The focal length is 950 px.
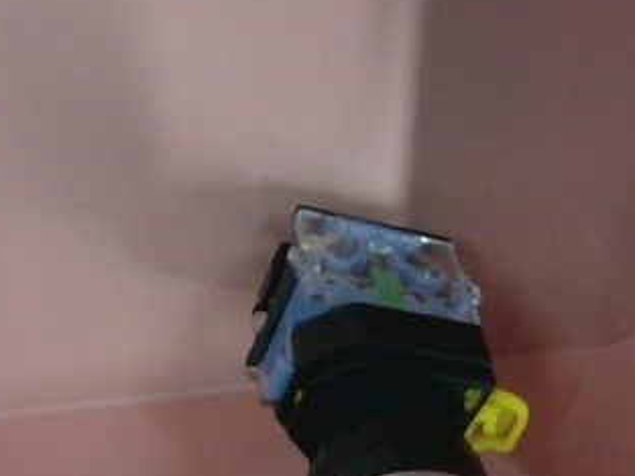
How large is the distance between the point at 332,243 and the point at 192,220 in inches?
1.05

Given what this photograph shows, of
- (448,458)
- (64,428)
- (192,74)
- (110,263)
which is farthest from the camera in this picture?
(64,428)

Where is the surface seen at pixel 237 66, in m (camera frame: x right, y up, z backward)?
(-0.013, 0.029, -0.158)

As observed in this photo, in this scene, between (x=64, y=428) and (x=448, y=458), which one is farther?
(x=64, y=428)

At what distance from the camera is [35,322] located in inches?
7.34

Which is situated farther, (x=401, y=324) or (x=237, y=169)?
(x=237, y=169)

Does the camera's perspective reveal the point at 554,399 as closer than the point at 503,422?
No

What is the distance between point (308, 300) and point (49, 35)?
0.06 meters

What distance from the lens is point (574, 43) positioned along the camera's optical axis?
166 mm

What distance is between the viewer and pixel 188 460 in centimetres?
19.8

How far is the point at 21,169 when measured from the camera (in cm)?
16.5

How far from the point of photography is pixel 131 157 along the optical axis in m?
0.17

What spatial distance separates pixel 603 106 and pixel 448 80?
31 mm

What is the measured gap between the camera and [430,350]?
5.70 inches

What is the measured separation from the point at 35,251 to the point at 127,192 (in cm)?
2.1

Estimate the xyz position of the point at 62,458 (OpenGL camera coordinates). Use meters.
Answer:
(-0.053, -0.046, -0.197)

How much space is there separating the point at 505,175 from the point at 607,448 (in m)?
0.06

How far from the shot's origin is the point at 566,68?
16.8cm

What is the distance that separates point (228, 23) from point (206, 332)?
0.07m

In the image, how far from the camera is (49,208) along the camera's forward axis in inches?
6.70

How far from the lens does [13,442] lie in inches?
7.83

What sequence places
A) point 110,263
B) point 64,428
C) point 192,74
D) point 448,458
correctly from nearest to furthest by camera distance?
1. point 448,458
2. point 192,74
3. point 110,263
4. point 64,428

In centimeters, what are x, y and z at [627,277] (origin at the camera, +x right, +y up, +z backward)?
(6.7, -0.9, -20.3)
